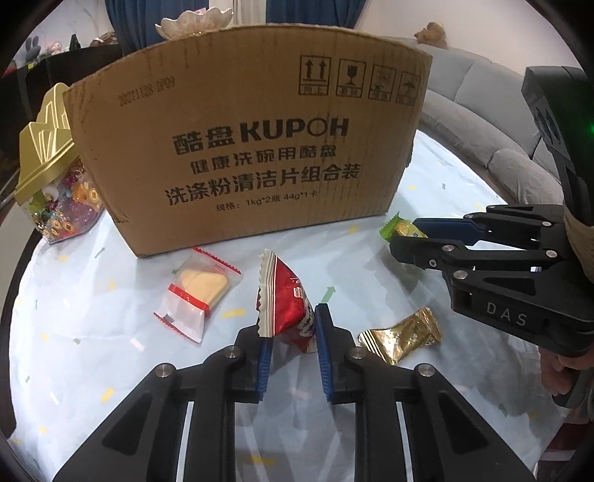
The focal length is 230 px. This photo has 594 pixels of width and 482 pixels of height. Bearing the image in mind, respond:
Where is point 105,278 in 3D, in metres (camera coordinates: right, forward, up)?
(-0.168, 0.151, -0.024)

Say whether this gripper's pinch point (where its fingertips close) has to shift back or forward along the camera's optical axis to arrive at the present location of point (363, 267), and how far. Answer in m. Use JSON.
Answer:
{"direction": "forward", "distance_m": 0.035}

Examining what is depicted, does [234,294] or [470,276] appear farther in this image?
[234,294]

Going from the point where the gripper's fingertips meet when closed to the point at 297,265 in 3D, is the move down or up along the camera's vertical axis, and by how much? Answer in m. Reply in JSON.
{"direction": "up", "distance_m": 0.025}

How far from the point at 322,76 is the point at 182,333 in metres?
0.174

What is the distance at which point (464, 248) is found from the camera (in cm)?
9.7

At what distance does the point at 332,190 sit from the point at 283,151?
5.1 centimetres

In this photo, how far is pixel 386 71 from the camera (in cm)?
9.5

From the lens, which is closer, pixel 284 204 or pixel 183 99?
pixel 183 99

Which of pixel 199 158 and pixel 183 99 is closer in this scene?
pixel 183 99

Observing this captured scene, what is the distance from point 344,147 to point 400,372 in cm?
13.0

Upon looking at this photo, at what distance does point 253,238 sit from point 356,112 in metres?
0.120

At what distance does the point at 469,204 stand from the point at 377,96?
0.214 meters

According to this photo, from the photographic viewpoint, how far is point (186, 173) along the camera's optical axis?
12.1 centimetres

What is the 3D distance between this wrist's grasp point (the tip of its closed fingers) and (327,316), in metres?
0.030

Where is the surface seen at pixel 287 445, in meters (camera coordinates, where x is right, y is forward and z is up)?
(-0.004, 0.091, -0.105)

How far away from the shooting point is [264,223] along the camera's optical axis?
0.172m

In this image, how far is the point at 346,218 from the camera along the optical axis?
19.3cm

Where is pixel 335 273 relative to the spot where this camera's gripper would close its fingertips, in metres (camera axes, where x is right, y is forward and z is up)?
(0.030, 0.032, 0.019)

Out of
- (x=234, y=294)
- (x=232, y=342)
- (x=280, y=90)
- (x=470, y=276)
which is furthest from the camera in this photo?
(x=234, y=294)

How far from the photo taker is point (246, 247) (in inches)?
6.84

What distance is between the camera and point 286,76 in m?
0.091

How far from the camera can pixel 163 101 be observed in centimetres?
8.3

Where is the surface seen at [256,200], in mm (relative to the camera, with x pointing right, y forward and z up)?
(-26, 152, 35)

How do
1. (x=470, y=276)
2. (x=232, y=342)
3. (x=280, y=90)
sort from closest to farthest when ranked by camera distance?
1. (x=470, y=276)
2. (x=280, y=90)
3. (x=232, y=342)

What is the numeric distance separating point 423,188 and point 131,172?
289mm

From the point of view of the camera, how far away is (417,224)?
0.505 feet
